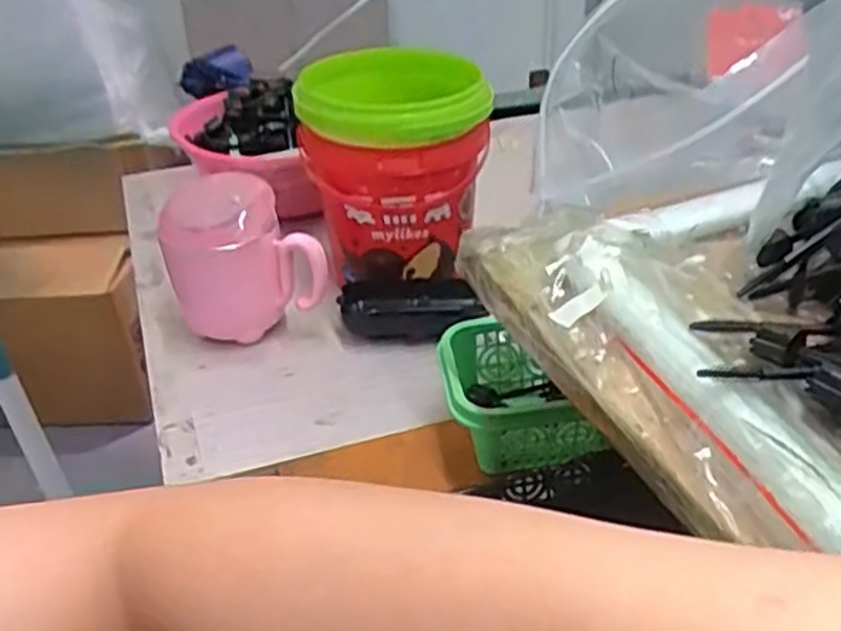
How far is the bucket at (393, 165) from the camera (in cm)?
59.3
